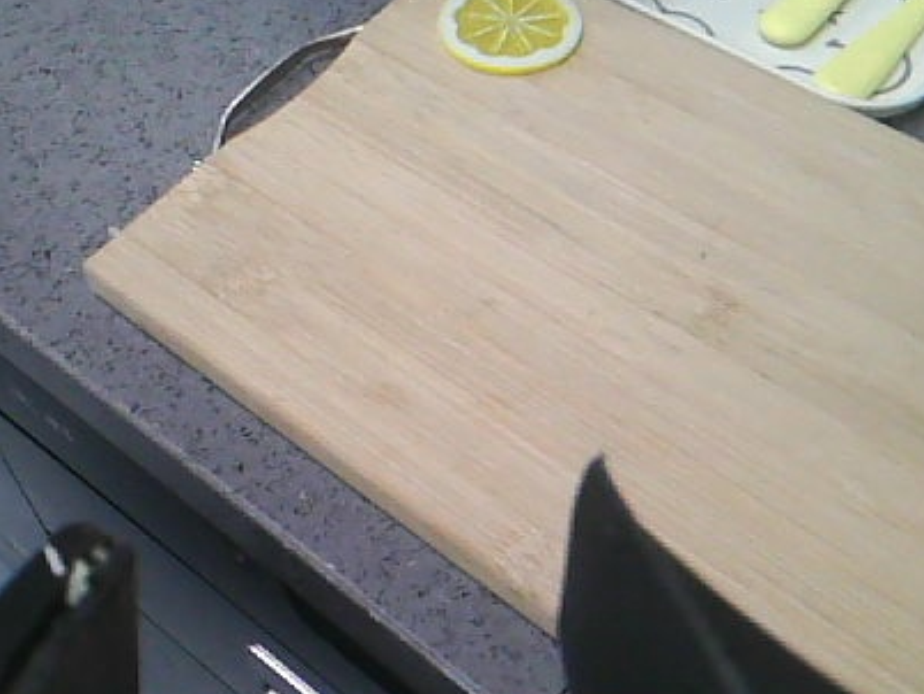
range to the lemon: 18.4 in
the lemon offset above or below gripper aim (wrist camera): 0.3 in up
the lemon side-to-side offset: 2.8 in to the right
